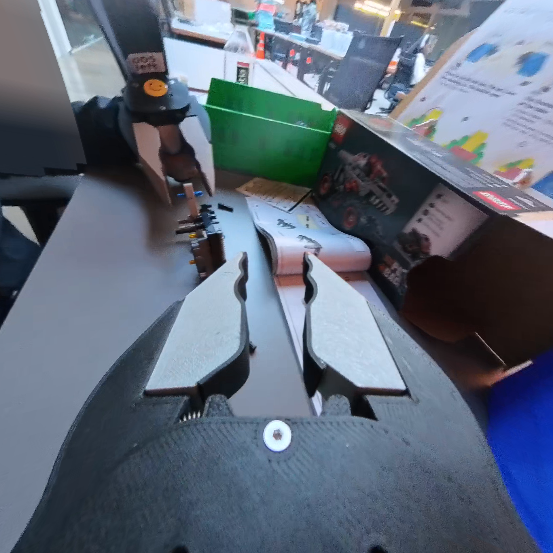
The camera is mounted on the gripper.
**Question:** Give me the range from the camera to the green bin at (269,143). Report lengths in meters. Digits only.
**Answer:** 0.397

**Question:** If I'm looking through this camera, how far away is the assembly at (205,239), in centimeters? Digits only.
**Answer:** 22.8

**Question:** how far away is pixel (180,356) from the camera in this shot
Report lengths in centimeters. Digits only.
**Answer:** 7.1

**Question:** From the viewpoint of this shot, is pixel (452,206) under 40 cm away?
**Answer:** Yes

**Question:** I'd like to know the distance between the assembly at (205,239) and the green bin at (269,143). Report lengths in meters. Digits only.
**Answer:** 0.261

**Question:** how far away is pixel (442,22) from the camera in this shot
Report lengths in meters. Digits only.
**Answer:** 4.881

